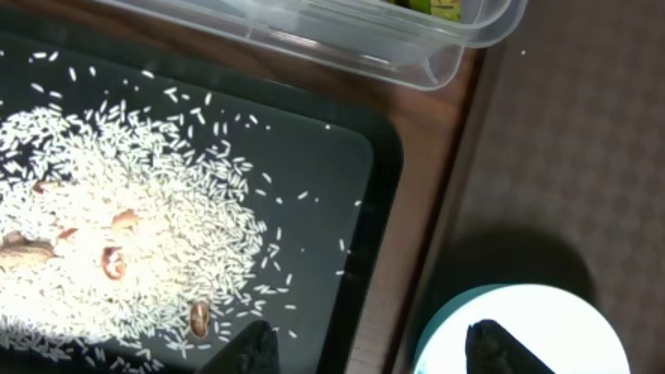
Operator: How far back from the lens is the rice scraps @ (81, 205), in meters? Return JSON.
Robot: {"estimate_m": 0.280}
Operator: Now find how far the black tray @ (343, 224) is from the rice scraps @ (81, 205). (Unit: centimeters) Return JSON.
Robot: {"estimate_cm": 14.5}
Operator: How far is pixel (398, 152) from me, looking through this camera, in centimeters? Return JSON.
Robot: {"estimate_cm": 25.9}
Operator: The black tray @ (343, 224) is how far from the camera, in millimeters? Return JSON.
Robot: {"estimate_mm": 287}
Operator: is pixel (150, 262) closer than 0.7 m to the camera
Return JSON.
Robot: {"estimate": true}
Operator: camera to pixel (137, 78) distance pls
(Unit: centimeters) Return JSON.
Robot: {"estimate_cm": 27.8}
